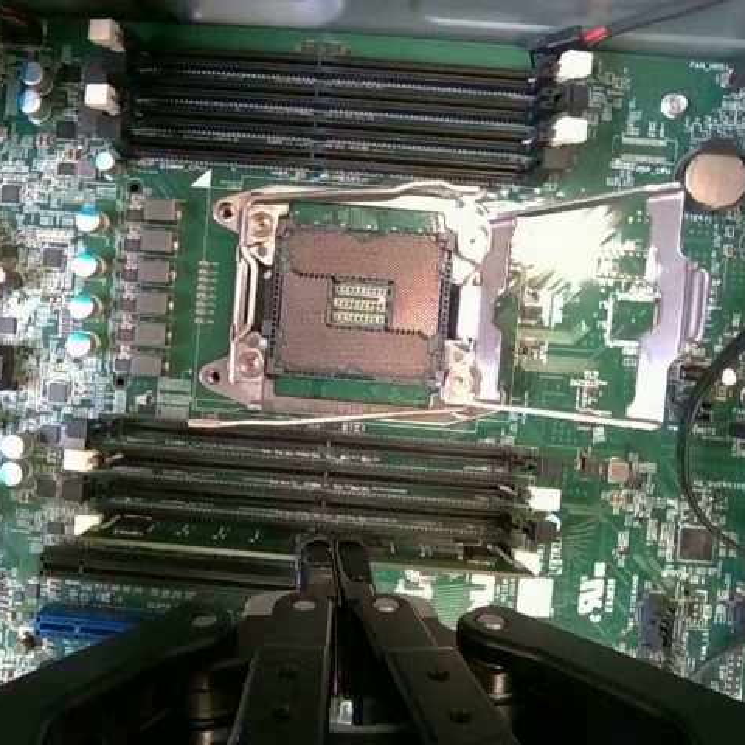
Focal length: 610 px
(1) Does a 3 centimetres opening suffice to grasp the processor chip @ 359,295 across its width? Return JSON.
Solution: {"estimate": false}
(2) Estimate the real-world distance between the processor chip @ 359,295 and the motherboard @ 398,294. Measure in centimeters. Return JSON.
Solution: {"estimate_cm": 1.3}
